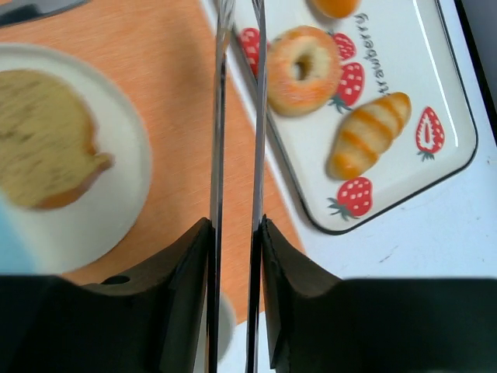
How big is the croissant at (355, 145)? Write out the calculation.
True size ≈ 12.9 cm
Endpoints: (330, 176), (401, 92)
Apparent size = sqrt((401 - 330)^2 + (176 - 92)^2) = 110 px
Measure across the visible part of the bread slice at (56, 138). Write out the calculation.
True size ≈ 11.3 cm
Endpoints: (56, 78), (56, 207)
Apparent size = 207 - 78 = 129 px
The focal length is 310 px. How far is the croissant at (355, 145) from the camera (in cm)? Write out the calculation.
Distance from the camera = focal length * true size / apparent size = 310 * 12.9 / 110 = 36.4 cm
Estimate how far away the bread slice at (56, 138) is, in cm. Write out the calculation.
Distance from the camera = focal length * true size / apparent size = 310 * 11.3 / 129 = 27.2 cm
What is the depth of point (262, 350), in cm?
35.3
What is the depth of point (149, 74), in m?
0.297
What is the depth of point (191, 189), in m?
0.316
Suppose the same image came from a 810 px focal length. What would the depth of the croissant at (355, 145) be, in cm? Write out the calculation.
Distance from the camera = focal length * true size / apparent size = 810 * 12.9 / 110 = 95.0 cm
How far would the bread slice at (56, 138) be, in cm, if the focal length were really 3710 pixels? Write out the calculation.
Distance from the camera = focal length * true size / apparent size = 3710 * 11.3 / 129 = 325.0 cm
